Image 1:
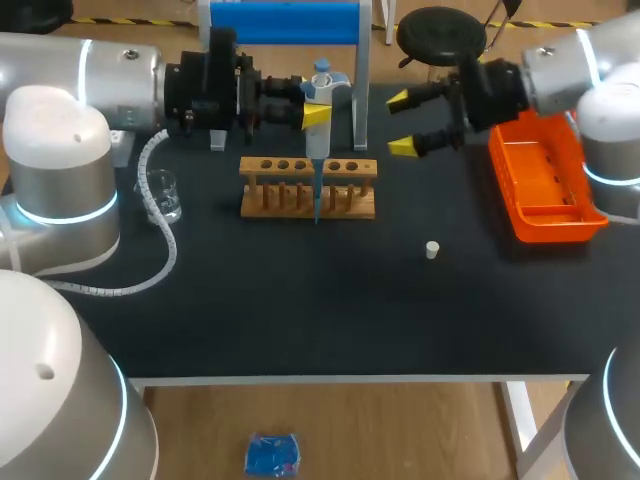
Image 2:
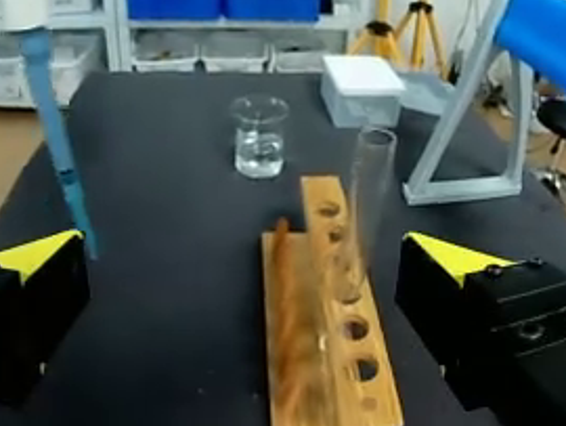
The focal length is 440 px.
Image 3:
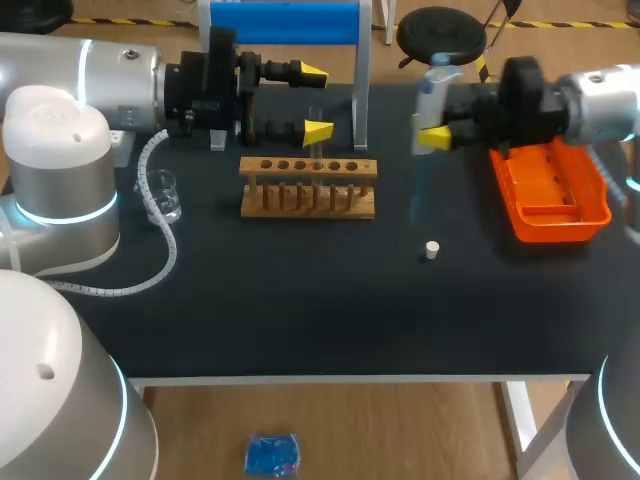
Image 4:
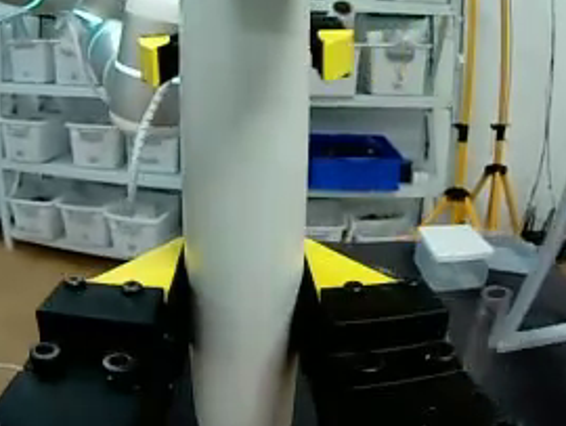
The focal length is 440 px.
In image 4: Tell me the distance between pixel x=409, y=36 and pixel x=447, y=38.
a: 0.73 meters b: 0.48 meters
b
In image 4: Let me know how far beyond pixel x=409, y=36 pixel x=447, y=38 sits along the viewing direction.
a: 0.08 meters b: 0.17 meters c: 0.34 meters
c
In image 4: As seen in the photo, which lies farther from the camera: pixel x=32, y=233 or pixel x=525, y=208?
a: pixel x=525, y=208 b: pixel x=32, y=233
a
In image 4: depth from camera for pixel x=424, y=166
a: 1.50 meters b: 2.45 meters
b
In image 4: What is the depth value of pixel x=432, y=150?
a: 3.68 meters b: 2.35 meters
b
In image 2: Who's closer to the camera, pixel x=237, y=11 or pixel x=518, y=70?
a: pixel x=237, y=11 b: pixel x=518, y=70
b
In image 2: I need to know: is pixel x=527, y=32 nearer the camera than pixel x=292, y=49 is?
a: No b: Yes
b
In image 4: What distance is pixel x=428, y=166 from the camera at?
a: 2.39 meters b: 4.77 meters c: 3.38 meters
a
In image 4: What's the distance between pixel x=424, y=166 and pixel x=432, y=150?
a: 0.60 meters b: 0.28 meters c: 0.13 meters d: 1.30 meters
c
